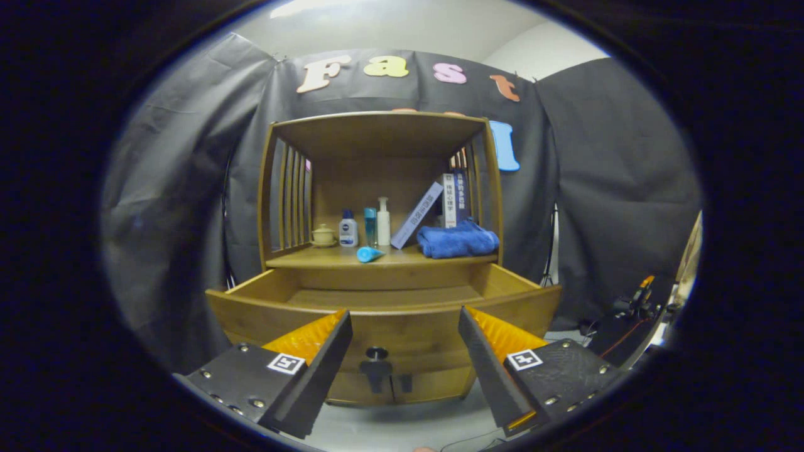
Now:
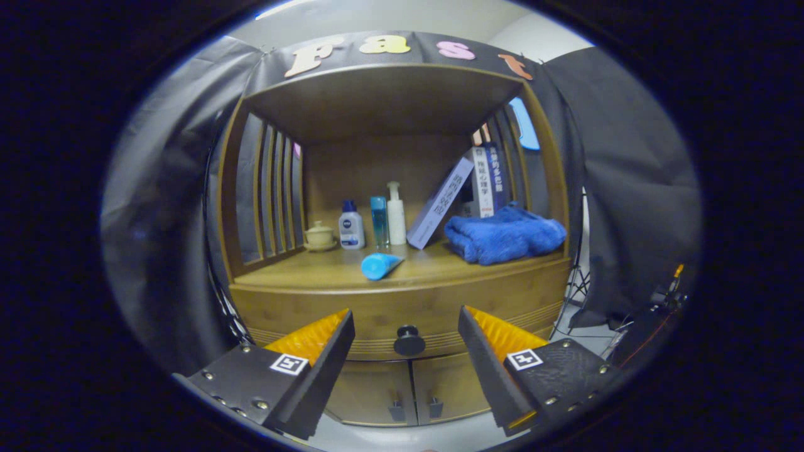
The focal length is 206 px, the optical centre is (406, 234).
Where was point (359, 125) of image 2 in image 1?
[359, 150]
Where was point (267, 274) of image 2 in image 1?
[287, 260]
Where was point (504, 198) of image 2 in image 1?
[465, 214]
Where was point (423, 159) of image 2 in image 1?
[408, 178]
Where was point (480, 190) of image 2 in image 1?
[447, 207]
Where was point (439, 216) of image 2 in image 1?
[414, 225]
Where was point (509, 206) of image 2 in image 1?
[466, 220]
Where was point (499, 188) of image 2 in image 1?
[461, 206]
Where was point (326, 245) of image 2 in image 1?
[328, 243]
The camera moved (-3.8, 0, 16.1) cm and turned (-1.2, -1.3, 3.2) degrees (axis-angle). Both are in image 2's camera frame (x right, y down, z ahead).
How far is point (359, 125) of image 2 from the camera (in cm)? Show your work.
Match in image 1: (359, 150)
Lens distortion: too large to triangulate
Depth by eye ~ 45.4 cm
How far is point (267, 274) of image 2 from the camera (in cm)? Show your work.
Match in image 1: (287, 260)
Lens distortion: too large to triangulate
Depth by eye ~ 26.9 cm
